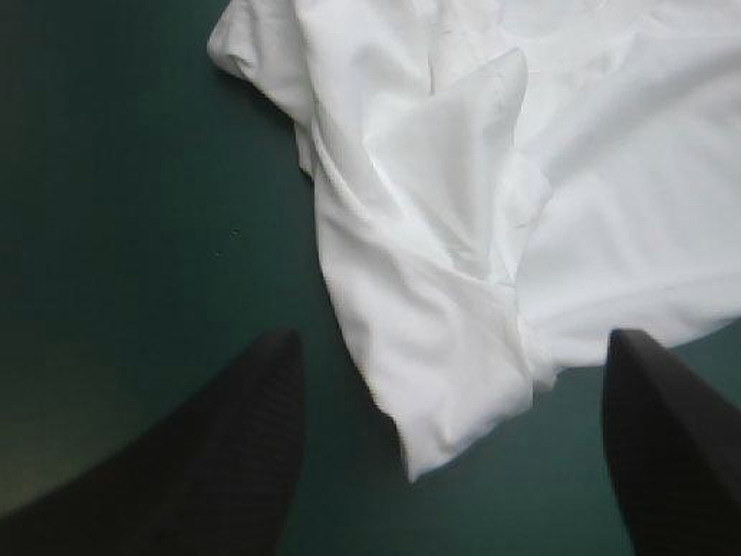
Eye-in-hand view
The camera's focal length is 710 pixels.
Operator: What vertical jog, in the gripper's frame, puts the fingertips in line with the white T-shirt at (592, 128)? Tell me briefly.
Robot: Shift 0.034 m down.
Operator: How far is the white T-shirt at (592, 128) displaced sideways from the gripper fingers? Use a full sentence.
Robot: In the left-right direction, the white T-shirt is displaced from the claw by 0.077 m to the right.
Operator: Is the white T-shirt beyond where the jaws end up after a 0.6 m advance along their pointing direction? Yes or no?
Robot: no
